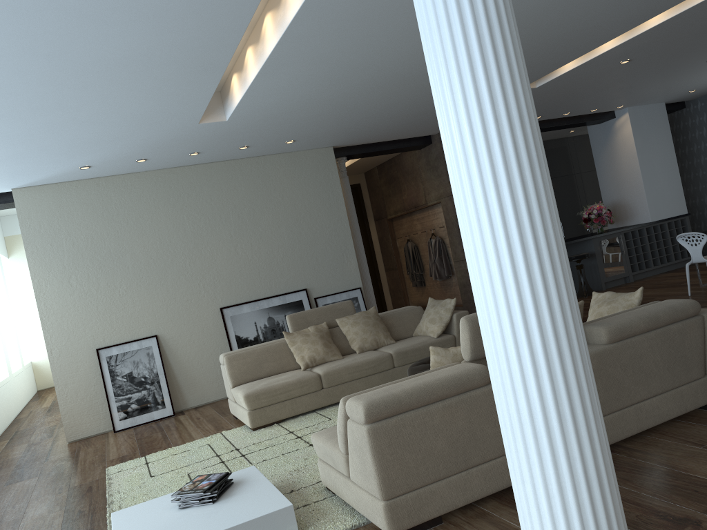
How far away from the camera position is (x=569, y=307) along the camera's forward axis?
3.33 ft

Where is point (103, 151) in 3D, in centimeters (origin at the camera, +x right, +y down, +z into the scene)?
(-255, -116, 625)

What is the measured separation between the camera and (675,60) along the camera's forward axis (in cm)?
774

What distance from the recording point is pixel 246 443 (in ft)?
17.4

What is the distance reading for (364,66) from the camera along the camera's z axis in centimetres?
530

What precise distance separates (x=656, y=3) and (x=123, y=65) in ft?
14.5

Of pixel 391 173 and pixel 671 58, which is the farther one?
pixel 391 173

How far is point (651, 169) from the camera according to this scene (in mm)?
10859

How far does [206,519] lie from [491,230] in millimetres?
2851

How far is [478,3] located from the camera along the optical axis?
998 millimetres

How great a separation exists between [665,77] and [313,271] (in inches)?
225

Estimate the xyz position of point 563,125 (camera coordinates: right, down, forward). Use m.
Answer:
(3.65, -2.42, 10.63)

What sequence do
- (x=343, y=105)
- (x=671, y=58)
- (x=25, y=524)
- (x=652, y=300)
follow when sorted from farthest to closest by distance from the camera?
(x=652, y=300) > (x=671, y=58) > (x=343, y=105) > (x=25, y=524)

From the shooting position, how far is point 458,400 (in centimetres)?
312

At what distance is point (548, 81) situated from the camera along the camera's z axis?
24.3 ft

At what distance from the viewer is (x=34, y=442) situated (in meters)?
7.58

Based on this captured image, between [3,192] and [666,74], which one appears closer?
[3,192]

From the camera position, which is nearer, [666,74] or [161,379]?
[161,379]

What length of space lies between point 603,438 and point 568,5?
467cm

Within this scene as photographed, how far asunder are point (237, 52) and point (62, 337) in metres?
4.06

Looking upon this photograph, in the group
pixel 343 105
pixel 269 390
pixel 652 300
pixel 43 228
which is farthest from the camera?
pixel 652 300

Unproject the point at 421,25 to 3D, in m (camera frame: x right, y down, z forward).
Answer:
(0.12, -0.42, 1.07)

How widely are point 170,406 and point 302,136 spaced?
363 cm
